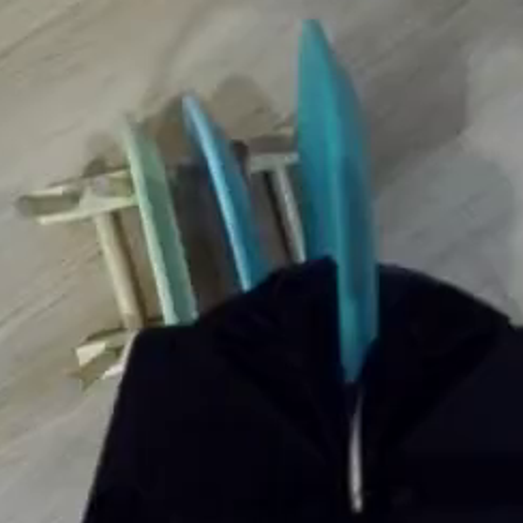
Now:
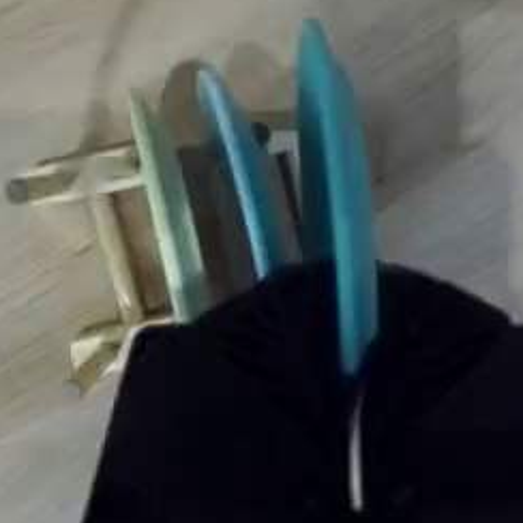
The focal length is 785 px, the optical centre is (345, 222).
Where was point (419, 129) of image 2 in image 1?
[395, 127]
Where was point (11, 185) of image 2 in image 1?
[25, 202]
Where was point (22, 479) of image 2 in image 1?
[52, 469]
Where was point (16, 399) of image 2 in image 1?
[43, 395]
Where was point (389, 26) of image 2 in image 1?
[361, 36]
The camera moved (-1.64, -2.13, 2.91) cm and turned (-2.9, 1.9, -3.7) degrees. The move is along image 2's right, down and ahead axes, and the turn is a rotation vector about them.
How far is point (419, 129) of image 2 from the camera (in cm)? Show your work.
Same point in image 1: (395, 127)
Lens distortion: small
Corrected for the turn = (395, 127) rotated by (2.9, -1.9, 3.7) degrees = (377, 89)
Disparity in x = 377 − 419 = -42 px
Pixels from centre = 377 − 345 = 32 px
Depth = (focal length × move right − pixels from centre × move ahead) / disparity = (785 × (-1.64) − 32 × 2.91) / (-42) = (-1287.4 − 93.12) / (-42) = -1380.52 / (-42) = 32.9 cm
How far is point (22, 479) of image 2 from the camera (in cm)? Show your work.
Same point in image 1: (52, 469)
Lens distortion: small
Corrected for the turn = (52, 469) rotated by (2.9, -1.9, 3.7) degrees = (12, 409)
Disparity in y = 409 − 479 = -70 px
Pixels from centre = 409 − 222 = 187 px
Depth = (focal length × move down − pixels from centre × move ahead) / disparity = (785 × (-2.13) − 187 × 2.91) / (-70) = (-1672.05 − 544.17) / (-70) = -2216.22 / (-70) = 31.7 cm
